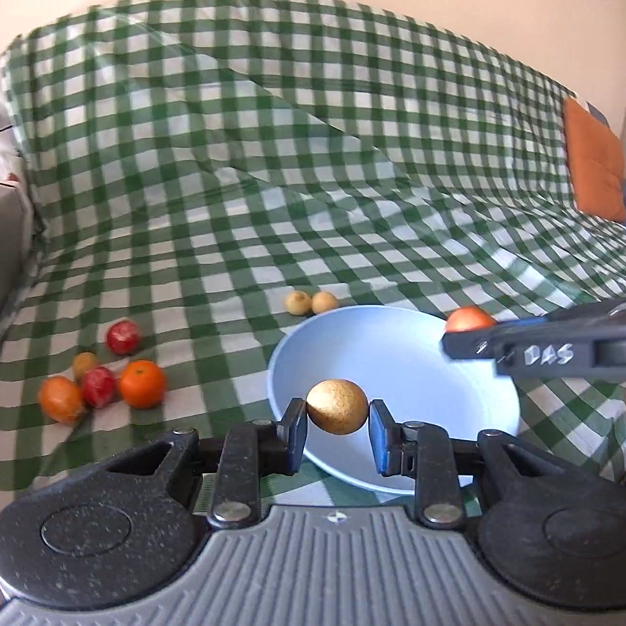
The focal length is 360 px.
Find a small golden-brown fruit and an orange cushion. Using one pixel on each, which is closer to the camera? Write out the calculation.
Small golden-brown fruit: at (337, 406), depth ≈ 14.3 cm
Orange cushion: at (594, 164), depth ≈ 92.9 cm
Comparison: 14.3 < 92.9
Closer to the camera: small golden-brown fruit
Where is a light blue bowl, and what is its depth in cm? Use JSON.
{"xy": [411, 371], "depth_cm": 31.7}
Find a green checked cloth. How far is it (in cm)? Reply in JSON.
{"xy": [349, 217], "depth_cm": 55.9}
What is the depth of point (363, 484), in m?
0.197
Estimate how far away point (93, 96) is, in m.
0.388
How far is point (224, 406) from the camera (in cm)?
26.5
